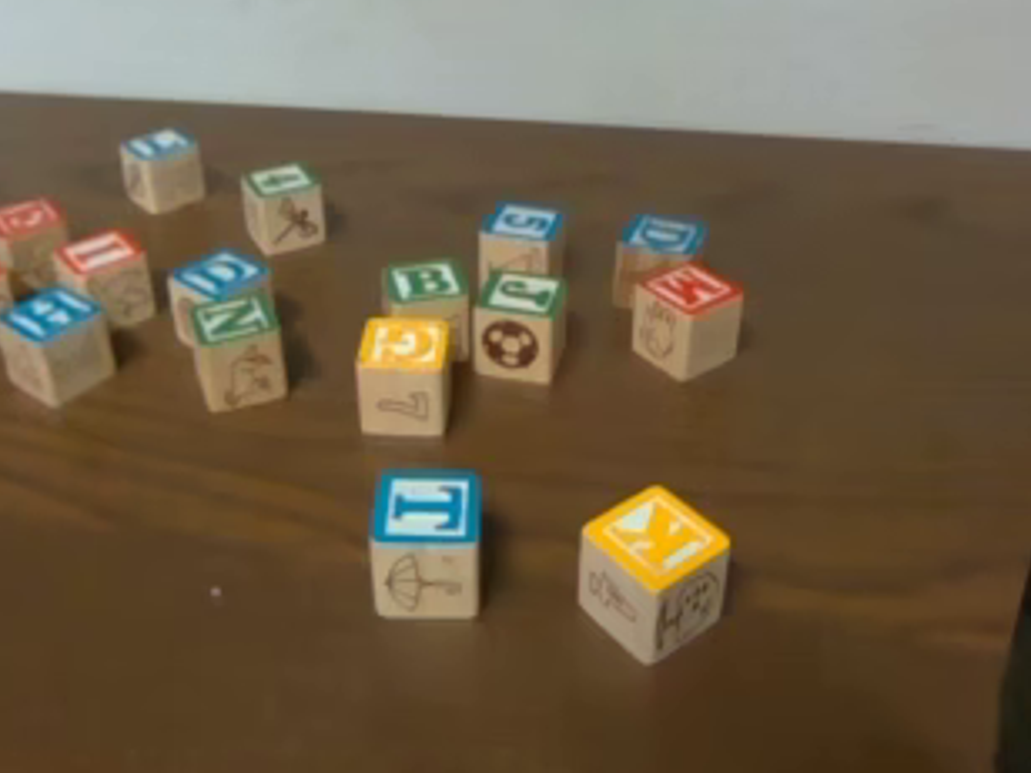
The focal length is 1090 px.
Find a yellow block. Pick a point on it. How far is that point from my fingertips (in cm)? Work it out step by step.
Where the fingertips would meet: at (428, 674), depth ≈ 9.5 cm
Yellow block: at (654, 533), depth ≈ 29.9 cm
Forward = object depth - fingertip depth = 29.9 - 9.5 = 20.4 cm
Right of the fingertips ≈ 6.2 cm
Down from the fingertips ≈ 3.6 cm
Straight-line distance = √(forward² + right² + down²) = √(20.4² + 6.2² + 3.6²) = 21.6 cm
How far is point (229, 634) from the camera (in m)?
0.312
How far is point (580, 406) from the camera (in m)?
0.398
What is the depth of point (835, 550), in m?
0.333
